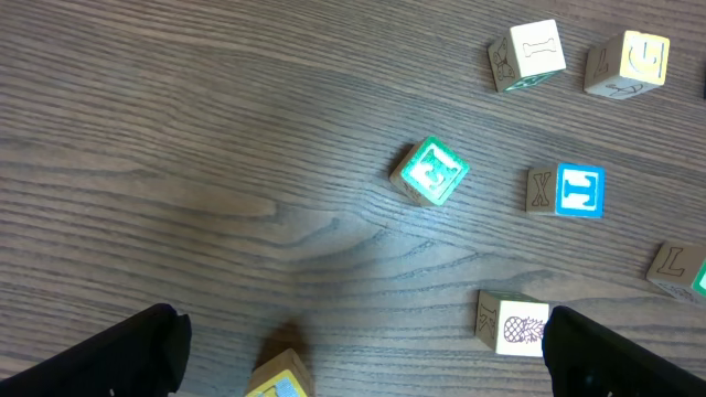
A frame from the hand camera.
Operator: quick check: the green-faced cube seen at (430, 172) left or right of the tool tip
Robot: right
Operator: quick check: the blue-faced cube seen at (565, 185) left or right of the tool tip
Robot: right
Operator: What's the approach distance from the fingertips to the green-faced cube seen at (430, 172) in centimeters? Leave out the unit.
Robot: 11.8
